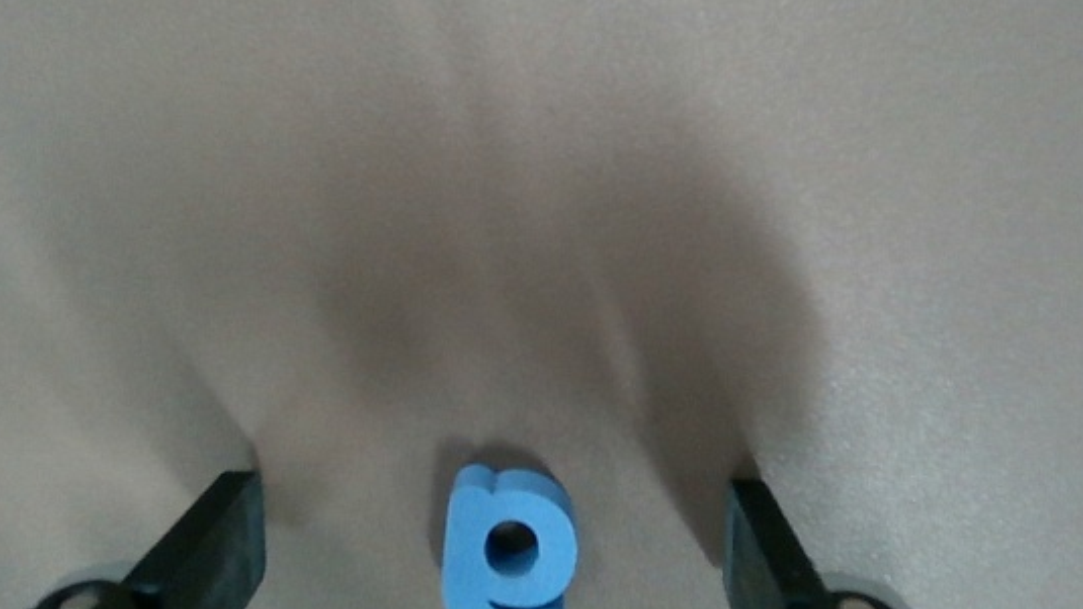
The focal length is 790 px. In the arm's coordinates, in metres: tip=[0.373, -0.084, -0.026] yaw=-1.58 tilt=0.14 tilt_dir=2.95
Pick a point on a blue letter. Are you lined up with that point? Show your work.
Blue letter: at (509, 555)
Where the gripper would land: (495, 515)
Offset right in the picture ≈ 0.004 m
Offset up in the picture ≈ 0.004 m
Picture right, in the arm's axes = (cos(yaw), sin(yaw)) = (cos(-1.58), sin(-1.58)) = (-0.009, -1.000)
Picture up, in the arm's axes = (-sin(yaw), cos(yaw)) = (1.000, -0.009)
Move = offset right * picture right + offset up * picture up = 0.004 * (-0.009, -1.000) + 0.004 * (1.000, -0.009) = (0.004, -0.004) m
Goal = tip + move = (0.373, -0.084) + (0.004, -0.004) = (0.377, -0.088) m
Distance to move = sqrt(0.004^2 + (-0.004)^2) = 0.006 m
Lined up (within 0.02 m)? 0.006 < 0.02, so yes
